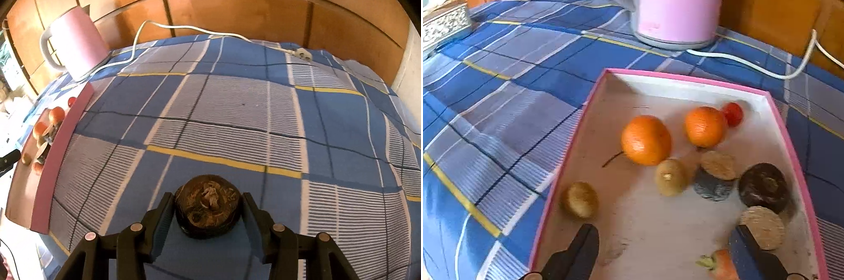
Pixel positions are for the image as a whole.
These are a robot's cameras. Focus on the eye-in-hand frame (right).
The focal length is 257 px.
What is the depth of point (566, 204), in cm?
16.3
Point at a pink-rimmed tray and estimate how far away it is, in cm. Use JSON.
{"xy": [783, 137], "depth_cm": 22.5}
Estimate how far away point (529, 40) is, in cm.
37.7
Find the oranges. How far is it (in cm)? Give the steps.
Pixel: (646, 140)
Opposite edges: (621, 140), (672, 140)
Size in pixels = 672 − 621 = 51 px
Real size ≈ 4.0 cm
Distance from the camera = focal length × real size / size in pixels = 257 × 4.0 / 51 = 20.2 cm
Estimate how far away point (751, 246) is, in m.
0.096
